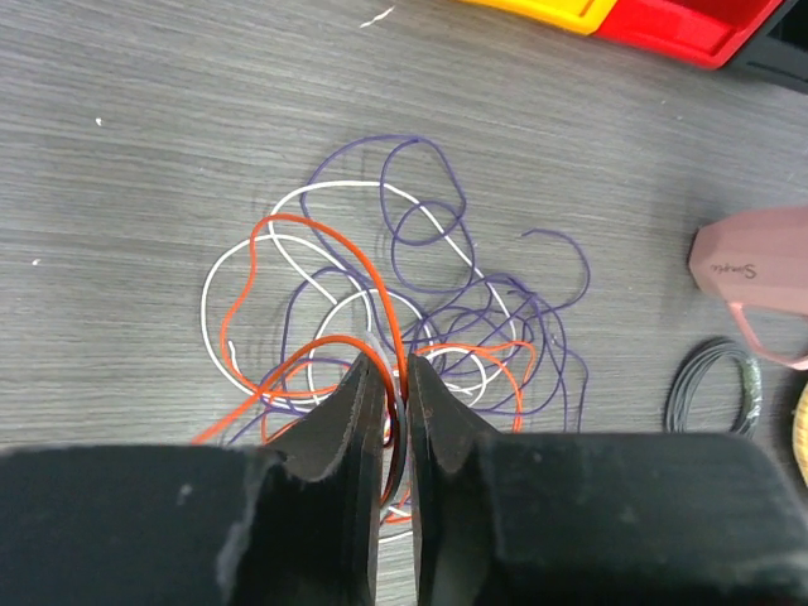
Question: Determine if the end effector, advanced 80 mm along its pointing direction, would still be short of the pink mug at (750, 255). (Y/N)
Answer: Y.

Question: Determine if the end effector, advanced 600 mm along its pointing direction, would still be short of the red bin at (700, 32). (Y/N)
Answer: N.

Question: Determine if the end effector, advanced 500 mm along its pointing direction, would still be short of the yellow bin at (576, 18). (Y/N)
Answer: N.

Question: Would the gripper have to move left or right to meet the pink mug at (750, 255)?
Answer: right

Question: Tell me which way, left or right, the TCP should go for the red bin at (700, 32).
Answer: right

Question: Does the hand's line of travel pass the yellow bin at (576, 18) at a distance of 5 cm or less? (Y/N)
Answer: N.

